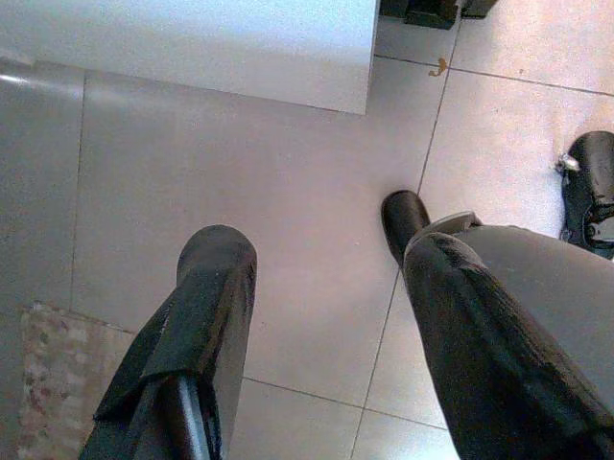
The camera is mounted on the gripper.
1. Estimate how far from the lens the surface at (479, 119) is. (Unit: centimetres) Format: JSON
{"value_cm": 57.8}
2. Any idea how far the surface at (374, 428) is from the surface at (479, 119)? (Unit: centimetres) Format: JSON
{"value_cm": 54.6}
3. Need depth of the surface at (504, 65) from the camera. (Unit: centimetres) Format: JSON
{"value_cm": 56.1}
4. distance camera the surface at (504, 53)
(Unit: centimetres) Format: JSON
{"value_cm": 55.8}
